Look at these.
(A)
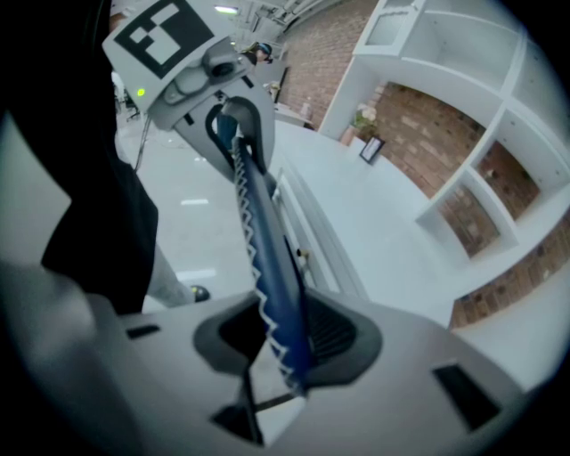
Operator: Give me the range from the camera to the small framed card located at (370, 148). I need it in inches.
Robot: 25.0 inches
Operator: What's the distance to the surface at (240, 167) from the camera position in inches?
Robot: 4.9 inches
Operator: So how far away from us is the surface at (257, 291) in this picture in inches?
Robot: 3.1 inches
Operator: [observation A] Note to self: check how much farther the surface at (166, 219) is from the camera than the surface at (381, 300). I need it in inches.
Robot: 26.1 inches
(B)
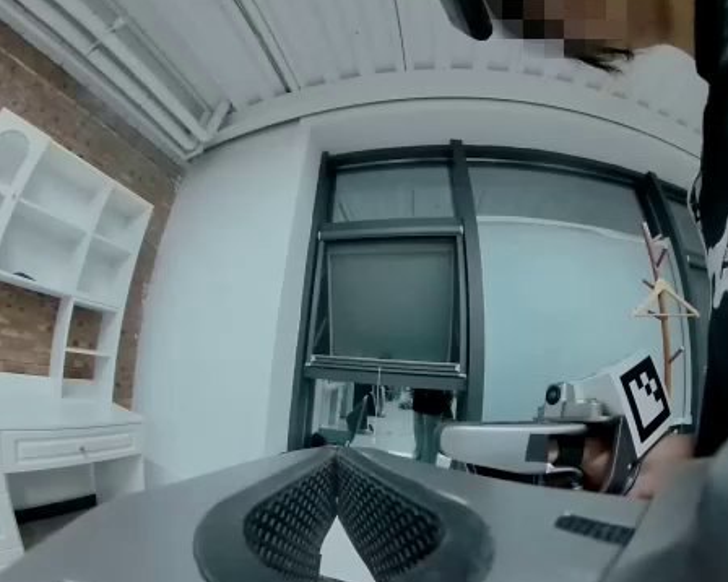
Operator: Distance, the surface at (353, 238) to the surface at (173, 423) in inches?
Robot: 61.1 inches
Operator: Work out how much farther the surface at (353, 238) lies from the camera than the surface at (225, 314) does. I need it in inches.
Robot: 13.5 inches
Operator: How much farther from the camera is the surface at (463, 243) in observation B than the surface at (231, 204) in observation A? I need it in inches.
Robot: 9.0 inches
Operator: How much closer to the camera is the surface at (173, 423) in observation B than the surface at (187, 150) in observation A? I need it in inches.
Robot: 14.1 inches
